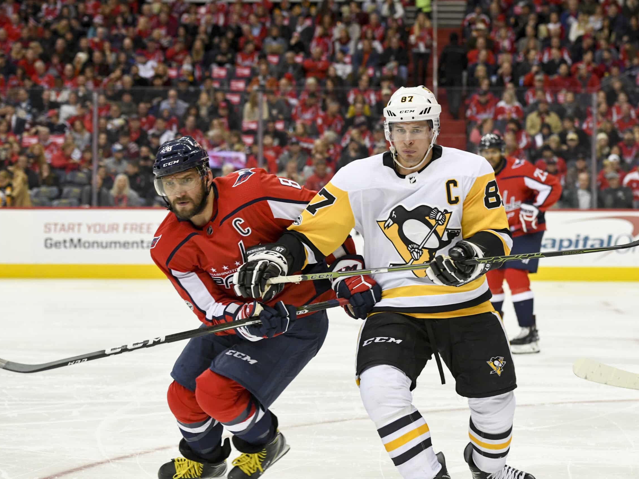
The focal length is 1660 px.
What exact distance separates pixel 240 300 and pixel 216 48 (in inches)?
722

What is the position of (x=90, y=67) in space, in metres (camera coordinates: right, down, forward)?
(-3.12, -2.34, 22.65)

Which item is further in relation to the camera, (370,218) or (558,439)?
(558,439)

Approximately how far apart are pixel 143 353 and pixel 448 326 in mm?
5496

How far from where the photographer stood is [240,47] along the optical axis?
23701 millimetres

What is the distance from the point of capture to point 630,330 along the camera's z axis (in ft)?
39.8

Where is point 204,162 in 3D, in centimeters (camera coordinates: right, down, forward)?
(-37, -25, 535)

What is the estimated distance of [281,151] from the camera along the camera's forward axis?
1791cm

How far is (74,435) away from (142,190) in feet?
36.9

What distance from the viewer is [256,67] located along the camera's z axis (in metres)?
22.4

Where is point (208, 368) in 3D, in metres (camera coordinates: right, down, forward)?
(-0.36, 0.42, 5.45)

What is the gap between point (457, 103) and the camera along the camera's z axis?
17.9 meters

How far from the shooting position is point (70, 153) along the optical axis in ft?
59.2

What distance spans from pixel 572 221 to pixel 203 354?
1246 cm

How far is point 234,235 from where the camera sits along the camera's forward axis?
5.45 metres

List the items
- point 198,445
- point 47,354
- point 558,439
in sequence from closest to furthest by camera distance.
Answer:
1. point 198,445
2. point 558,439
3. point 47,354

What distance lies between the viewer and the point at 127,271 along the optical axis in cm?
1825

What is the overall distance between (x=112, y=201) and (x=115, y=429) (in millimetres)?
11186

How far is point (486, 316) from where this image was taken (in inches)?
202

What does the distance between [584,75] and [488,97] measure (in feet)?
14.3

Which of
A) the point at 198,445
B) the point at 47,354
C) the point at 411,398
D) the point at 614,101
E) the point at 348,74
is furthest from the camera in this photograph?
the point at 348,74

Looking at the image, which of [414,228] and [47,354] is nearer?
[414,228]

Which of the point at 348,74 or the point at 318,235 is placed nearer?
the point at 318,235
